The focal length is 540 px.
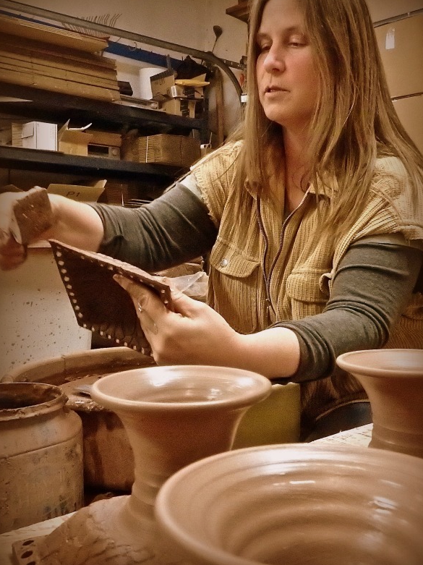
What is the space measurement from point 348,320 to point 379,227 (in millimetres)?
169

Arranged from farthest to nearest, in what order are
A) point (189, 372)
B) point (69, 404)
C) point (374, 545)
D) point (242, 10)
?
1. point (69, 404)
2. point (242, 10)
3. point (189, 372)
4. point (374, 545)

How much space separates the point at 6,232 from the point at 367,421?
68 cm

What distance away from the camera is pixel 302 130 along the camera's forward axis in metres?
0.90

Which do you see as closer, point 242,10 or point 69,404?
point 242,10

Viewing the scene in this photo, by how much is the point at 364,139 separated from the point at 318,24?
284 mm

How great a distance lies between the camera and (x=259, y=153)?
0.97 m

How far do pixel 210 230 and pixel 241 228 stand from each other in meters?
0.15

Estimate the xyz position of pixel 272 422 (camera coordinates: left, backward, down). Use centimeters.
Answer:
(-8, -73, 19)

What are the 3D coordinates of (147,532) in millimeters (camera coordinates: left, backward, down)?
(47, -402, 184)

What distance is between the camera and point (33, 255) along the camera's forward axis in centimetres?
63

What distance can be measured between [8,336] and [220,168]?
2.15 feet

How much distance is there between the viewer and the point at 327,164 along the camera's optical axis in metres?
0.90

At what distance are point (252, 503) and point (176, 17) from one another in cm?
52

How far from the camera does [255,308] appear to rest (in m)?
1.06

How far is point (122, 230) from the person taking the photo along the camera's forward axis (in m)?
1.03

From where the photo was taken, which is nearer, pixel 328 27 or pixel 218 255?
pixel 328 27

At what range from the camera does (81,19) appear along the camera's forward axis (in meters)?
0.57

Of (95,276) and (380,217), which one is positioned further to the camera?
(380,217)

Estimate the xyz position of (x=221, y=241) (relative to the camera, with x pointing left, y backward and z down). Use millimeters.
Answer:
(-20, -1084, -82)

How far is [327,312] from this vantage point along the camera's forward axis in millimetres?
770

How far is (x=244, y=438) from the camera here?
2.22 ft

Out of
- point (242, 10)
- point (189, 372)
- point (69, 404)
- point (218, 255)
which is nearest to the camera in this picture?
point (189, 372)
